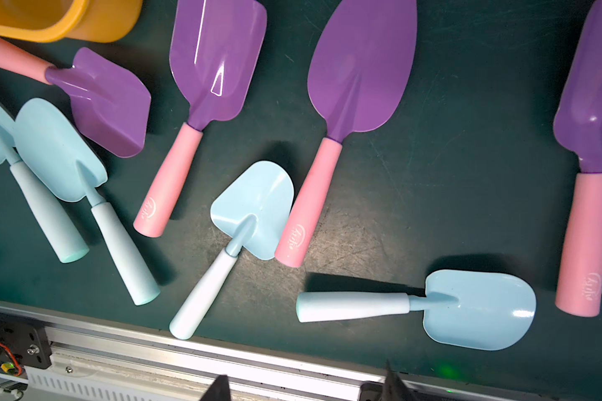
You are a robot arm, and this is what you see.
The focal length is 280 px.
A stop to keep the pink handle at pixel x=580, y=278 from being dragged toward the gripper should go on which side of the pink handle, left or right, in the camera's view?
left
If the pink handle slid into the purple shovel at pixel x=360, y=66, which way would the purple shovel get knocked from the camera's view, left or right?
left
